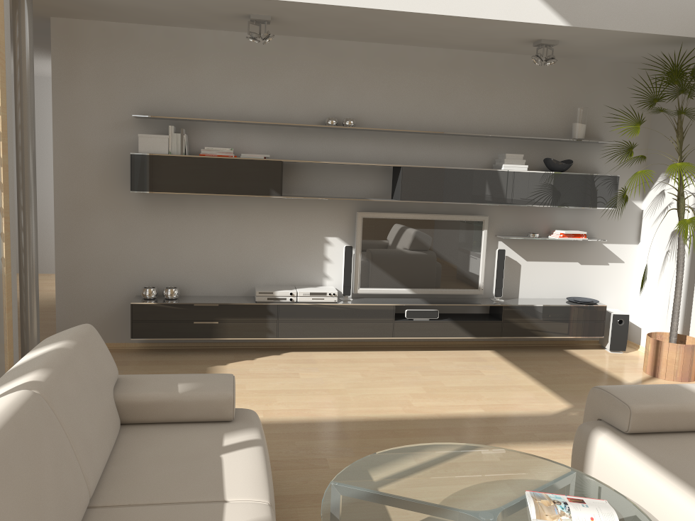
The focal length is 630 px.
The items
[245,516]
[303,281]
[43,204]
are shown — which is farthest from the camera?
[43,204]

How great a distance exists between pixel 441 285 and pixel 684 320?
212cm

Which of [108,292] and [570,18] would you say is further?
[108,292]

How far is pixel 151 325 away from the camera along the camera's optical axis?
5.14 meters

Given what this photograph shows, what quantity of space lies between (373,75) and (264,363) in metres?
2.63

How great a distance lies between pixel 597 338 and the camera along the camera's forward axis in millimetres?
6219

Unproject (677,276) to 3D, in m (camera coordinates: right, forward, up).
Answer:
(2.73, 5.22, -0.13)

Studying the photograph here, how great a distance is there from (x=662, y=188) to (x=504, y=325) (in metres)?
1.94

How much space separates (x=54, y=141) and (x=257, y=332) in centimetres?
227

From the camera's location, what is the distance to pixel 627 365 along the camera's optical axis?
5554mm

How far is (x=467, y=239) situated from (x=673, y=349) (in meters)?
1.91

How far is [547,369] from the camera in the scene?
5.32 m

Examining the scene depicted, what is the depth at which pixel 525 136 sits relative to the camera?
579cm

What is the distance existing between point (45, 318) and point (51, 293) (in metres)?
1.35

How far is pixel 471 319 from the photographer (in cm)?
569

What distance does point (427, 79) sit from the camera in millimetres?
5554

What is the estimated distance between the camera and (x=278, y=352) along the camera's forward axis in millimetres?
5475

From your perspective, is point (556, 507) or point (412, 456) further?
point (412, 456)

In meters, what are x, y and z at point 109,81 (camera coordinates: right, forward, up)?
(-1.94, 5.10, 1.46)

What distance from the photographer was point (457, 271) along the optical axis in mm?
5764

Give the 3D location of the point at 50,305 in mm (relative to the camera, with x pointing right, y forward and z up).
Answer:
(-3248, 6872, -496)

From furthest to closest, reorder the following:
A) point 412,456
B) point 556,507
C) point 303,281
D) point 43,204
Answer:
1. point 43,204
2. point 303,281
3. point 412,456
4. point 556,507
